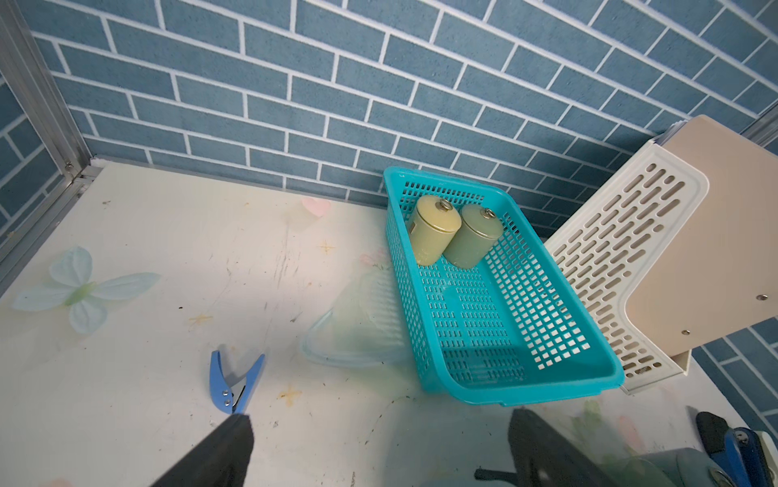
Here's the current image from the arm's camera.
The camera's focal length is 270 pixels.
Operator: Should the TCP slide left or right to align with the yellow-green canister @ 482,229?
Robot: Right.
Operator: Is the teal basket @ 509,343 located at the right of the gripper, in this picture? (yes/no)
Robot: Yes.
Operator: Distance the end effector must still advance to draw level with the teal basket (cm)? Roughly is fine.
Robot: 27 centimeters.
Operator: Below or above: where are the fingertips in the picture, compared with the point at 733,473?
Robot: Above.
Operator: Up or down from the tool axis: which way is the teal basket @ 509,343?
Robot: Down.
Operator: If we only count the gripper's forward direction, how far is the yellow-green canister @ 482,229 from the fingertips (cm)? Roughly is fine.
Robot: 36 centimeters.
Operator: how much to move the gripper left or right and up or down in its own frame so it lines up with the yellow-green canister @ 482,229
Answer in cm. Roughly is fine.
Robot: 17 centimeters to the right and 7 centimeters down.
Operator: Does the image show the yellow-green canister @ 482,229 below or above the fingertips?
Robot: Above.
